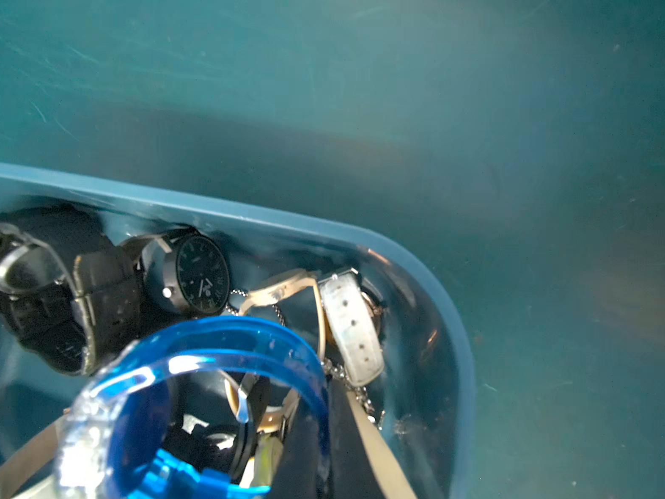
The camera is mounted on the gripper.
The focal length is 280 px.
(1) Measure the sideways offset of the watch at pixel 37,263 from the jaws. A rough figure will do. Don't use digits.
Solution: five inches to the left
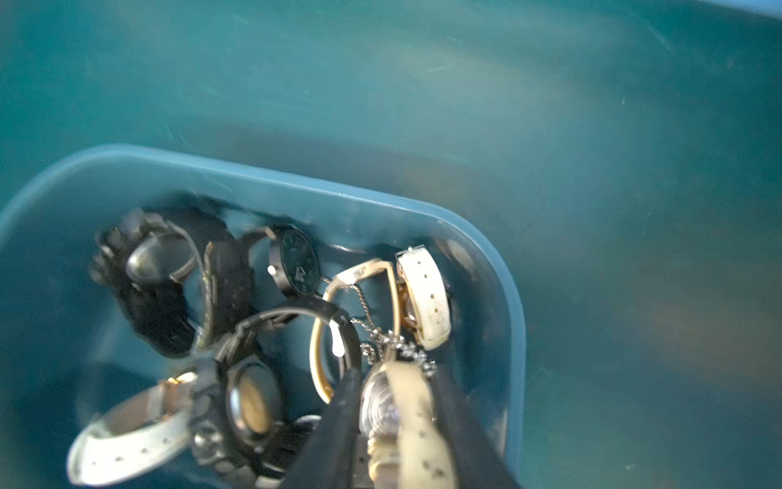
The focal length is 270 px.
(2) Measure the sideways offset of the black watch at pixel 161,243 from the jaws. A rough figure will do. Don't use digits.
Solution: five inches to the left
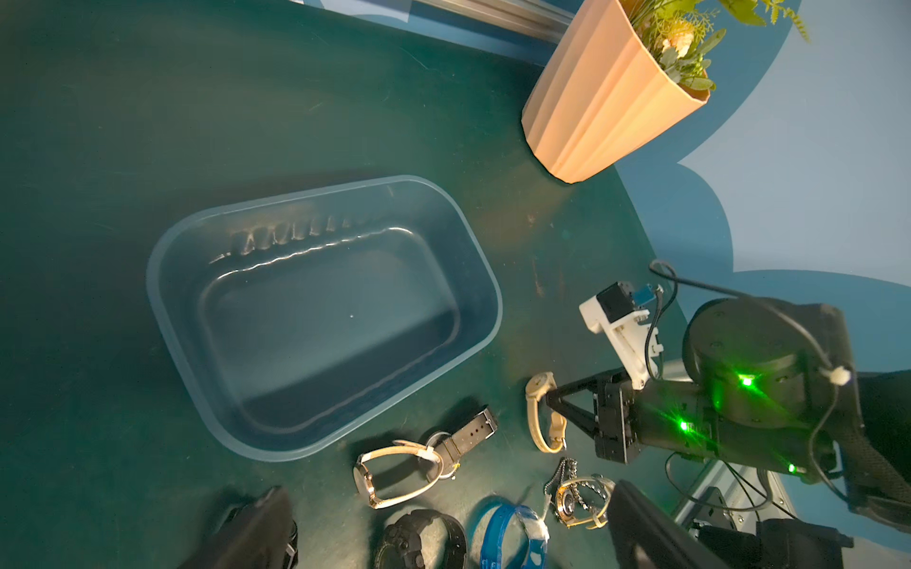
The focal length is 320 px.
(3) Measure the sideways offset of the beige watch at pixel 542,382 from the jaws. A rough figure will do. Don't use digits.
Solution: four inches to the right
